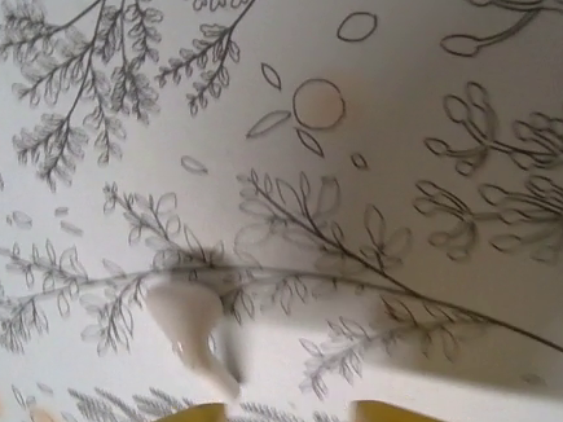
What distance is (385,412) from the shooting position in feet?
0.282

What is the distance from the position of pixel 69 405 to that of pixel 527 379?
0.398ft

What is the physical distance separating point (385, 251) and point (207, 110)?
0.136 ft

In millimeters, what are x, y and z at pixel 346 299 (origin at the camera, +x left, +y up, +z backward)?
(-13, -18, -100)

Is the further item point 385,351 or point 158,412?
point 158,412

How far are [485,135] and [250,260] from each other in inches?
1.98

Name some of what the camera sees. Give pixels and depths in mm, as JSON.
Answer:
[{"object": "earbud", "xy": [188, 317], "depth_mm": 111}]

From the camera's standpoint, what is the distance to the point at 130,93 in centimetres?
9.7

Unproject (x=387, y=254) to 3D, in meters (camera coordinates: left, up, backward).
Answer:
(-0.020, -0.008, -0.093)

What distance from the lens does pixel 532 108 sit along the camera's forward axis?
76 millimetres

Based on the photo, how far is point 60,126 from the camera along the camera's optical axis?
4.15 inches

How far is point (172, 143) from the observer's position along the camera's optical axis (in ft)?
0.323

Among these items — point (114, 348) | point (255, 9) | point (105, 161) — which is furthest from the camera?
point (114, 348)

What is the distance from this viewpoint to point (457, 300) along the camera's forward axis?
0.092 meters

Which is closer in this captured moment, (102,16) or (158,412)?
(102,16)

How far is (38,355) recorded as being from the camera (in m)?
0.138

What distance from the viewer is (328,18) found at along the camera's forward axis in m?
0.081
